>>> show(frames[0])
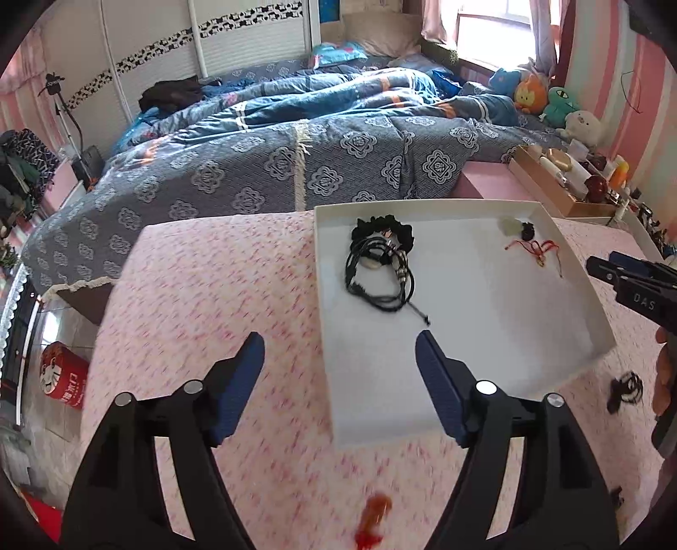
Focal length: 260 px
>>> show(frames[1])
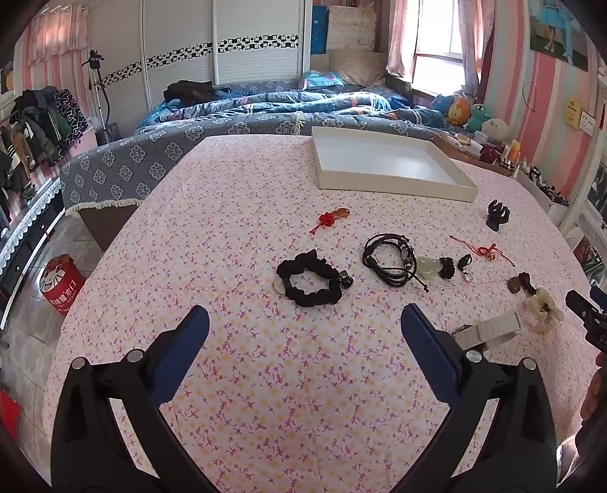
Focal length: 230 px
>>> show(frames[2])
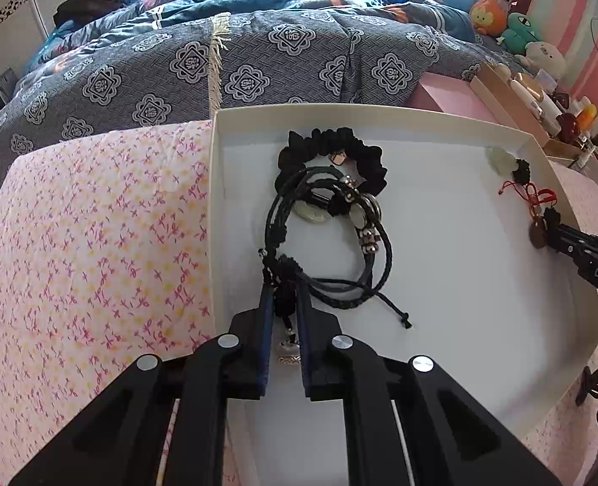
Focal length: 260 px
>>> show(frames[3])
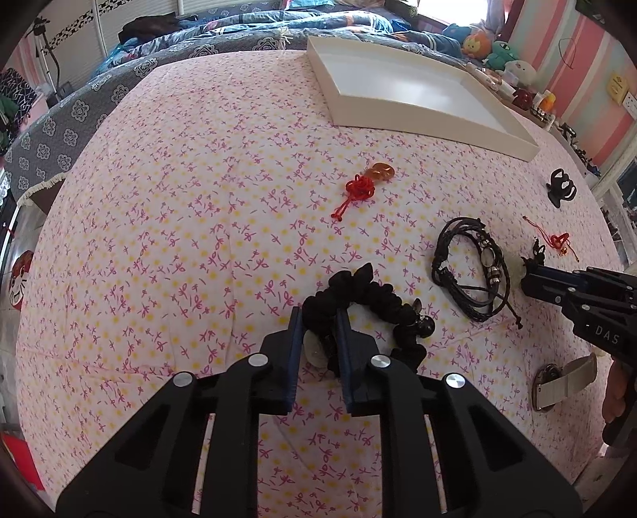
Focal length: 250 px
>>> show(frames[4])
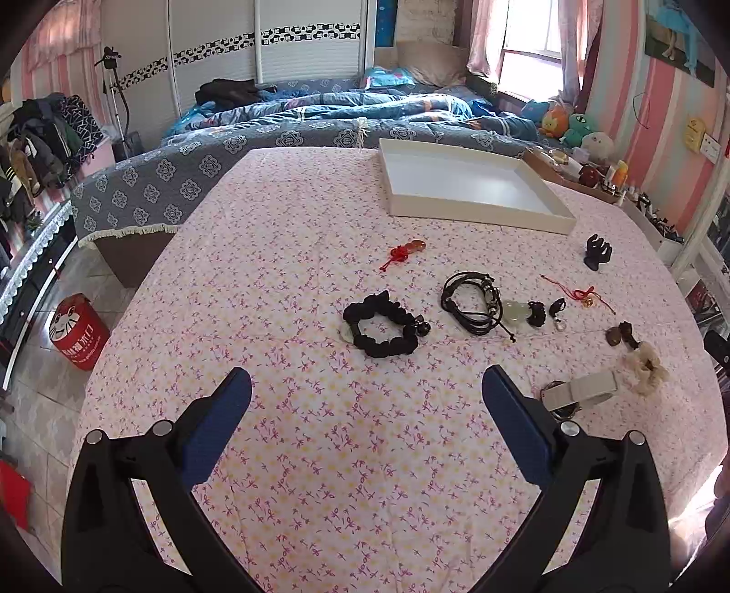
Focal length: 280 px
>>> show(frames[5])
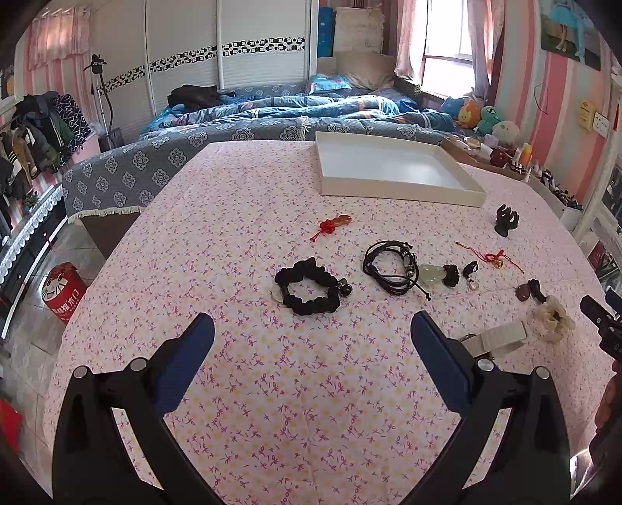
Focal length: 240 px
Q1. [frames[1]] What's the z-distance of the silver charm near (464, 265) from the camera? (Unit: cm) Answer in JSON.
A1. {"estimate_cm": 26}

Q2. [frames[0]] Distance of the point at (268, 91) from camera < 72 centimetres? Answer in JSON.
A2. {"estimate": false}

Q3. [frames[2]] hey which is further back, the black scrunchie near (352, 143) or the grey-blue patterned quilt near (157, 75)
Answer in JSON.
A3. {"estimate": "grey-blue patterned quilt"}

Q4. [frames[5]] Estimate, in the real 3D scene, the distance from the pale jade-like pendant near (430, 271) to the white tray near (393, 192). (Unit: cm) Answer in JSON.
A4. {"estimate_cm": 16}

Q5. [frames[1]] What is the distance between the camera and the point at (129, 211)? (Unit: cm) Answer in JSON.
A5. {"estimate_cm": 89}

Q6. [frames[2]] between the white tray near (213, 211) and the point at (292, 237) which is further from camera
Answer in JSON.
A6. {"estimate": "point at (292, 237)"}

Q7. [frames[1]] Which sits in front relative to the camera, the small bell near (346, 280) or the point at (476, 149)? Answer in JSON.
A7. {"estimate": "small bell near (346, 280)"}

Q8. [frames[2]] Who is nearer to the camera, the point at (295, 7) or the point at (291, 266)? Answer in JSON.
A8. {"estimate": "point at (291, 266)"}

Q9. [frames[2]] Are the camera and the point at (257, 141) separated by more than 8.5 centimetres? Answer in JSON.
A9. {"estimate": true}

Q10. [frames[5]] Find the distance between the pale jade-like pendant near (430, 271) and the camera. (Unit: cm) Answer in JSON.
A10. {"estimate_cm": 25}

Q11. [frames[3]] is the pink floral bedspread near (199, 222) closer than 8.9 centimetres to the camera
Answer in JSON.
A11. {"estimate": false}

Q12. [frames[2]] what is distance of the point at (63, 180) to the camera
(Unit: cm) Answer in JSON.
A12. {"estimate_cm": 15}

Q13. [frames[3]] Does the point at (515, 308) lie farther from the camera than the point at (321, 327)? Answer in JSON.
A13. {"estimate": true}

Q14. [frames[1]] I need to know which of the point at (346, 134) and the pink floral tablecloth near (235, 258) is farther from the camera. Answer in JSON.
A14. {"estimate": "point at (346, 134)"}

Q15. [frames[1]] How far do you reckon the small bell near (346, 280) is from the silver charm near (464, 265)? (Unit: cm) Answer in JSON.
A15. {"estimate_cm": 18}

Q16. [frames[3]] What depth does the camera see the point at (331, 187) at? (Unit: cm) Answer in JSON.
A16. {"estimate_cm": 17}

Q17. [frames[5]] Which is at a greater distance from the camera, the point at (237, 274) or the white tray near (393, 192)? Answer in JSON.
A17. {"estimate": "white tray near (393, 192)"}

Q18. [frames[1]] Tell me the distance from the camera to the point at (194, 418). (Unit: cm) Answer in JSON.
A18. {"estimate_cm": 13}

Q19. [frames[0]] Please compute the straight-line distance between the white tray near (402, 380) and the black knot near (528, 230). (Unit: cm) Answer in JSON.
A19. {"estimate_cm": 26}

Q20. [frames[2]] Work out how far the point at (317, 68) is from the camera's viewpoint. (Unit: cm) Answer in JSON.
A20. {"estimate_cm": 40}

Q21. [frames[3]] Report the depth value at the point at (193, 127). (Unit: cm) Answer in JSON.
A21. {"estimate_cm": 19}

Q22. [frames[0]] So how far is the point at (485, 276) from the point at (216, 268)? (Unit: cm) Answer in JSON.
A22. {"estimate_cm": 30}

